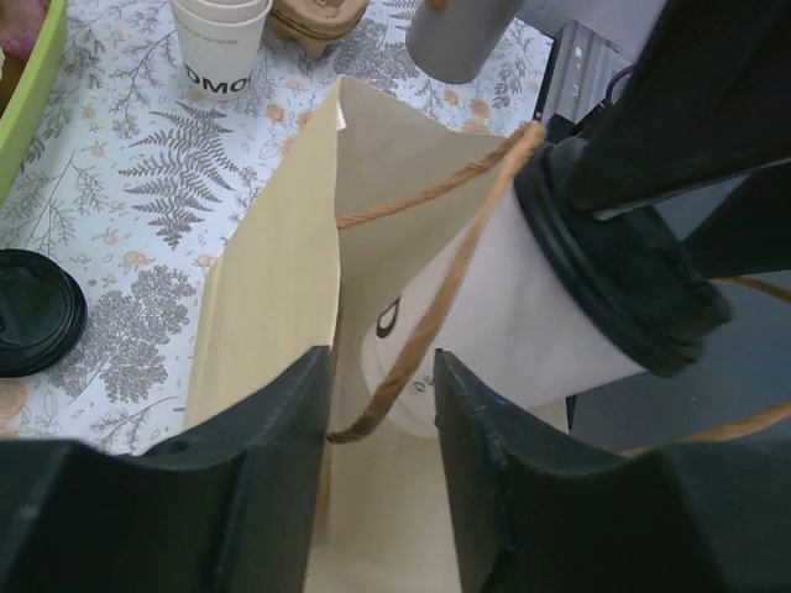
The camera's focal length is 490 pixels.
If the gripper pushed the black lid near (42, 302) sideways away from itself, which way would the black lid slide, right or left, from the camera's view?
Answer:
left
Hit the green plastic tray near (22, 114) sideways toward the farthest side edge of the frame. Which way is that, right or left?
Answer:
right
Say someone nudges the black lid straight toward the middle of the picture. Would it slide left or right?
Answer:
right
